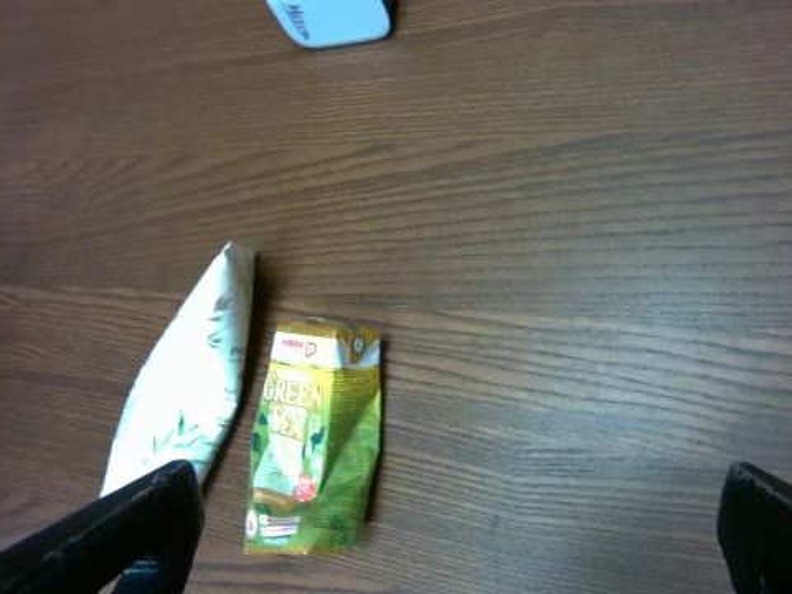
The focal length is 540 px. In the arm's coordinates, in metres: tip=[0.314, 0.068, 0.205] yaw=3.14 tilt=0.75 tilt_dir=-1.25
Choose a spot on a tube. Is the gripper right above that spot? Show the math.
Tube: pixel (182, 403)
Spot straight below the gripper: (568, 459)
Offset right in the picture ~ -0.229 m
Offset up in the picture ~ 0.030 m
Picture right, in the arm's axes = (cos(yaw), sin(yaw)) = (cos(3.14), sin(3.14)) = (-1.000, 0.002)
Picture up, in the arm's axes = (-sin(yaw), cos(yaw)) = (-0.002, -1.000)
Move = offset right * picture right + offset up * picture up = -0.229 * (-1.000, 0.002) + 0.030 * (-0.002, -1.000) = (0.229, -0.030) m
New position = tip + move = (0.314, 0.068) + (0.229, -0.030) = (0.543, 0.038) m
Length of the move = sqrt(0.229**2 + (-0.030)**2) = 0.231 m
Lined up (within 0.02 m)? 0.231 >= 0.02, so no
